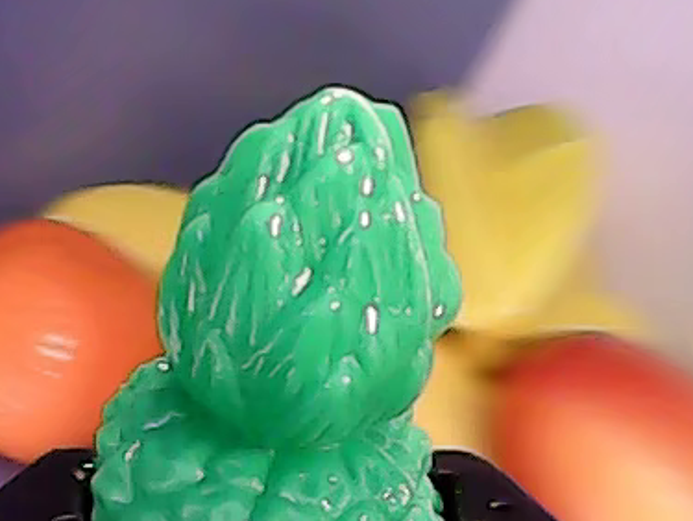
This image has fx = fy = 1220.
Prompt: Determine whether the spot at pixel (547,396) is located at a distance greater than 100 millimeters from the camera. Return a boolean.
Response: True

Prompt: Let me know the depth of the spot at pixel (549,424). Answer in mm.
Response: Seen from the camera, the spot at pixel (549,424) lies at a depth of 283 millimeters.

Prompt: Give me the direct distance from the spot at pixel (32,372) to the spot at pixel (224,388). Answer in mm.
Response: Going straight from the spot at pixel (32,372) to the spot at pixel (224,388) covers 161 millimeters.

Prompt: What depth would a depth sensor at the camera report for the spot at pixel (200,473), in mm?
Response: The range from the camera to the spot at pixel (200,473) is 116 millimeters.

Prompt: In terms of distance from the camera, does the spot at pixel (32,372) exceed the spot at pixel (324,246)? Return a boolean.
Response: True

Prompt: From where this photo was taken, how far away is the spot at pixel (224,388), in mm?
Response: The spot at pixel (224,388) has a depth from the camera of 116 millimeters.

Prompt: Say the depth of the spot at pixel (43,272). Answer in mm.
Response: The distance between the lens and the spot at pixel (43,272) is 276 millimeters.

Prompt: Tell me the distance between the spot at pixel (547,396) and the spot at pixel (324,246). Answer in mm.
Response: Measured in 3D, the distance from the spot at pixel (547,396) to the spot at pixel (324,246) is 186 millimeters.

